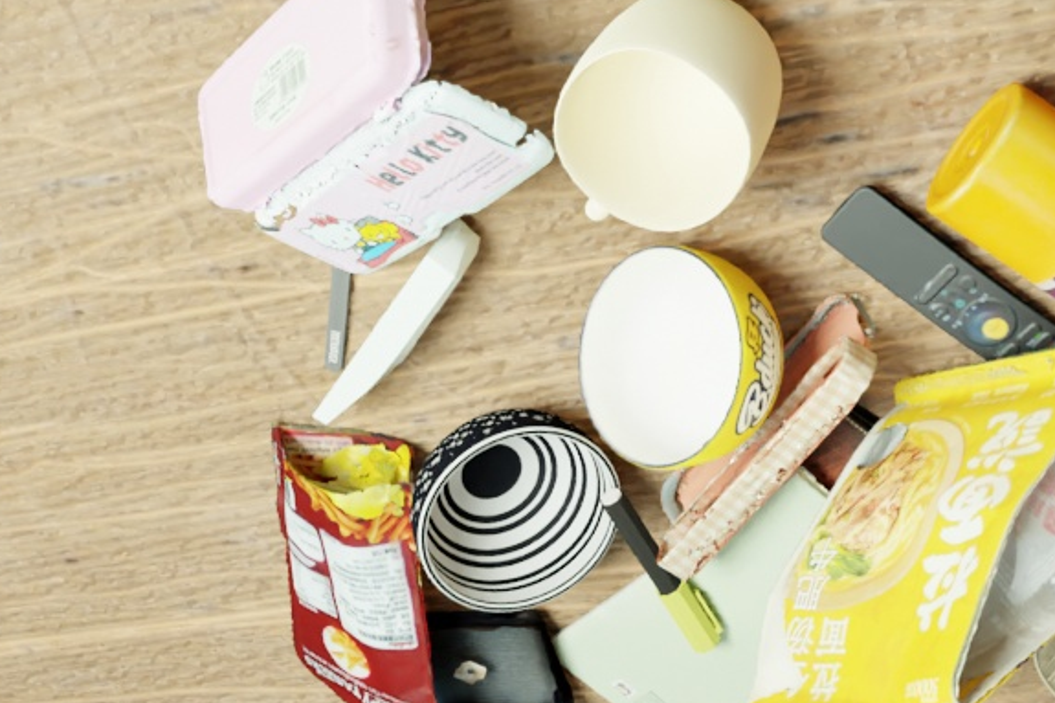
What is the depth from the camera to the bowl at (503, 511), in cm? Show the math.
Opposite edges: (414, 494), (620, 494)
Real size across the view ≈ 12.0 cm
Size in pixels = 620 − 414 = 206 px
Focal length ≈ 1680 px
Distance from the camera = focal length × real size / size in pixels = 1680 × 12.0 / 206 = 97.9 cm
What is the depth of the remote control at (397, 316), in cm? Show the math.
Opposite edges: (469, 224), (326, 424)
Real size across the view ≈ 13.8 cm
Size in pixels = √((469 − 326)² + (424 − 224)²) = 246 px
Distance from the camera = focal length × real size / size in pixels = 1680 × 13.8 / 246 = 94.2 cm
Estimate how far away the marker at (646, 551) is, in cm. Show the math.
Opposite edges: (615, 492), (716, 646)
Real size across the view ≈ 10.7 cm
Size in pixels = √((716 − 615)² + (646 − 492)²) = 184 px
Distance from the camera = focal length × real size / size in pixels = 1680 × 10.7 / 184 = 97.7 cm
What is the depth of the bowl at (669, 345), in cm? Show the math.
Opposite edges: (680, 246), (680, 470)
Real size across the view ≈ 11.9 cm
Size in pixels = 470 − 246 = 224 px
Distance from the camera = focal length × real size / size in pixels = 1680 × 11.9 / 224 = 89.2 cm
